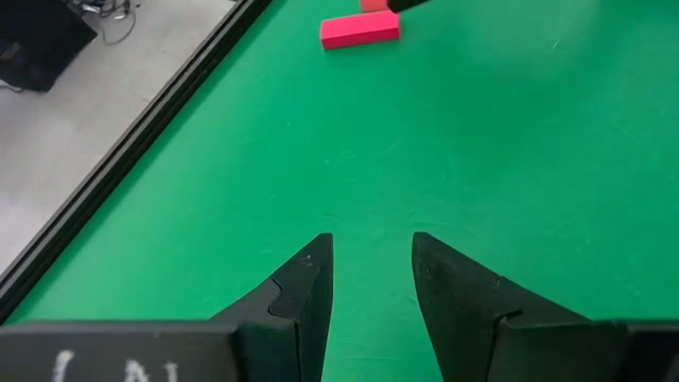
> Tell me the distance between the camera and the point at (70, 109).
It's roughly 1708 mm from the lens.
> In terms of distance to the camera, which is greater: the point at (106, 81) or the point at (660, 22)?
The point at (106, 81), by depth.
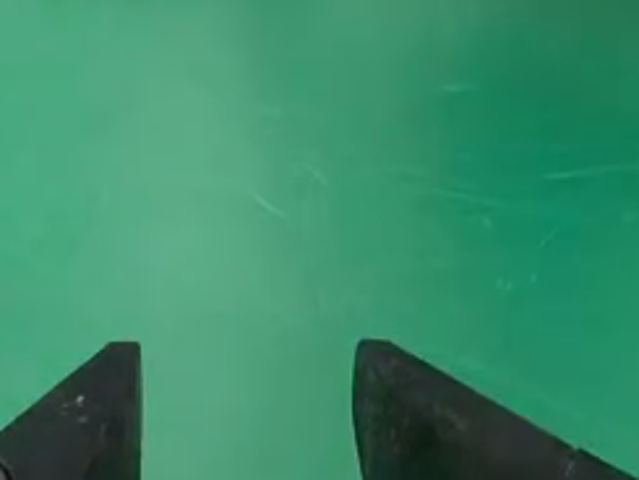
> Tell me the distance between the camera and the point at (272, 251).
It's roughly 259 mm from the lens.
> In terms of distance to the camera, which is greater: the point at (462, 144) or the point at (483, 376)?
The point at (462, 144), by depth.
